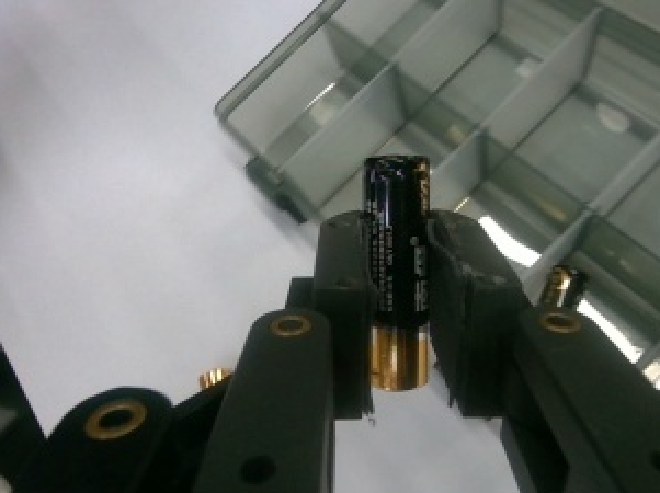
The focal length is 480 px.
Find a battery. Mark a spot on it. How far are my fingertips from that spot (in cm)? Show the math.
Where the fingertips would meet: pixel (398, 290), depth ≈ 11.2 cm
Battery: pixel (395, 180), depth ≈ 8.6 cm
Ahead = object depth - fingertip depth = 8.6 - 11.2 = -2.6 cm
Right of the fingertips ≈ -0.3 cm
Down from the fingertips ≈ -2.1 cm
Distance = sqrt(ahead^2 + right^2 + down^2) = sqrt((-2.6)^2 + (-0.3)^2 + (-2.1)^2) = 3.4 cm
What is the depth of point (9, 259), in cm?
27.2
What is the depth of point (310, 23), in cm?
21.1
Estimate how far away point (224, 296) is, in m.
0.23
